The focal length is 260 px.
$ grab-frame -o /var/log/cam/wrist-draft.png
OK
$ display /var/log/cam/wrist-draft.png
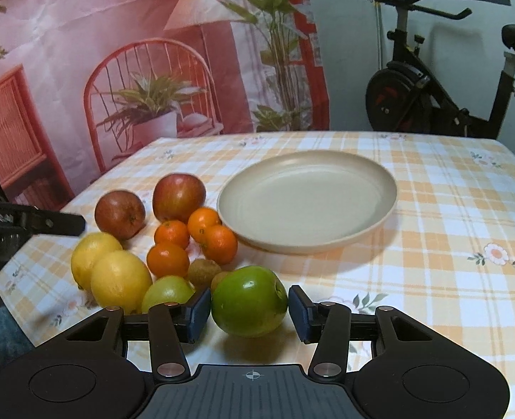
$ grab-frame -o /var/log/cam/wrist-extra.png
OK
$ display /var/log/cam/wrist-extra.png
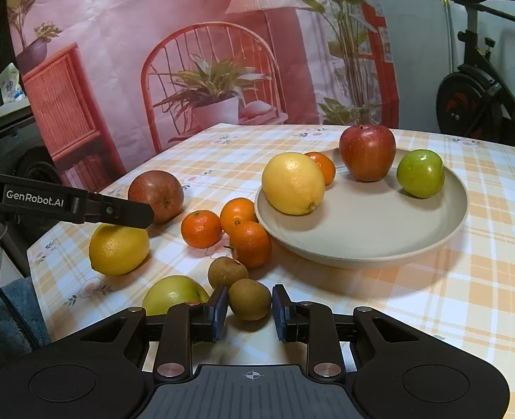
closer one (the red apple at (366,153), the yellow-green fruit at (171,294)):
the yellow-green fruit
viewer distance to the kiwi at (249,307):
12.9 cm
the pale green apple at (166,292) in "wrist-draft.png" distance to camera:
17.0 cm
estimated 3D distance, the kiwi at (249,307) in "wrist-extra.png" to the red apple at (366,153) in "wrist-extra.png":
18.1 cm
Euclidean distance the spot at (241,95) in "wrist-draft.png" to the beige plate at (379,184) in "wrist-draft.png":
70.6 cm
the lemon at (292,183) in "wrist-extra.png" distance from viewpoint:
22.0 cm
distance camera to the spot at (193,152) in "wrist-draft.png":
53.5 cm
